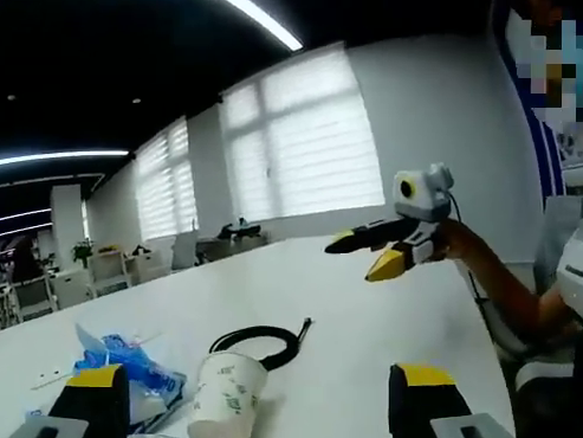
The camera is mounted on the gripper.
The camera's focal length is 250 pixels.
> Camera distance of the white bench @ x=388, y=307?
0.44 meters
